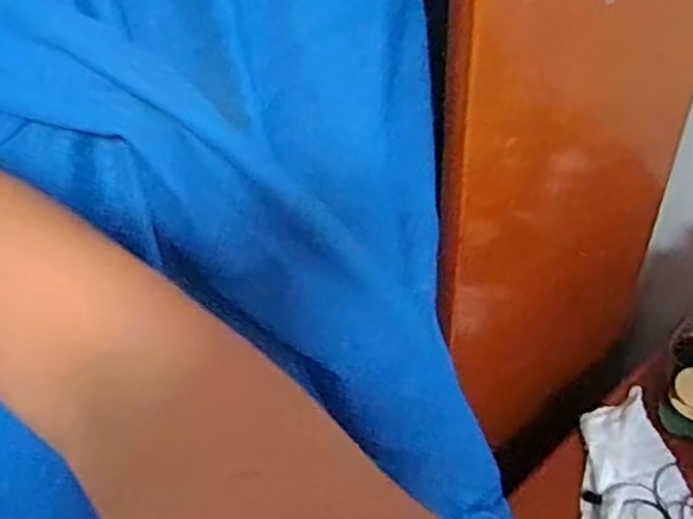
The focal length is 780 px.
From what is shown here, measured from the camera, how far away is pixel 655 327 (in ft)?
3.209

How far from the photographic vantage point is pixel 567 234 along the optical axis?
99.9 cm

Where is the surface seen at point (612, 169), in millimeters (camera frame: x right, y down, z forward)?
(325, -110, 929)

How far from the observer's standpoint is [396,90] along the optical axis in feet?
1.875

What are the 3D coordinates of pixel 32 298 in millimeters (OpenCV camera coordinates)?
(-119, 15, 309)

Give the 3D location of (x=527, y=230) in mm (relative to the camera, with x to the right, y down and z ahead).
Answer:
(245, -39, 1037)

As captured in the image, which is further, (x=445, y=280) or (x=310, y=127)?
(x=445, y=280)

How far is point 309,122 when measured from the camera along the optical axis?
557mm

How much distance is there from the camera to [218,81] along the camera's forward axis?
1.742 feet

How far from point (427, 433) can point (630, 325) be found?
0.404m

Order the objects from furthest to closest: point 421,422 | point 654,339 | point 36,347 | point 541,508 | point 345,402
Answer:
point 654,339 → point 541,508 → point 421,422 → point 345,402 → point 36,347

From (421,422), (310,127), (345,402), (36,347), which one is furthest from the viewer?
(421,422)

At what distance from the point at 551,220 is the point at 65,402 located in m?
0.801

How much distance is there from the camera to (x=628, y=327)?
99.6 cm

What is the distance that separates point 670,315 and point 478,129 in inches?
14.04

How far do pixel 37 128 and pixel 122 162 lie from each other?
5.2 centimetres

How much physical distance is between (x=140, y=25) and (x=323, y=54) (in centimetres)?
12.2

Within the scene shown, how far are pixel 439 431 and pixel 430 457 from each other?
0.026m

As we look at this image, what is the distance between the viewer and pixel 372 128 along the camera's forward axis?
57.2cm

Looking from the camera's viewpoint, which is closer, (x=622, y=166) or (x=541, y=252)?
(x=622, y=166)

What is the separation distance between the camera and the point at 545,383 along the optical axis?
1040 millimetres

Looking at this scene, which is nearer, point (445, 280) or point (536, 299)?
point (445, 280)

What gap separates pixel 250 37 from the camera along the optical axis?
0.535m
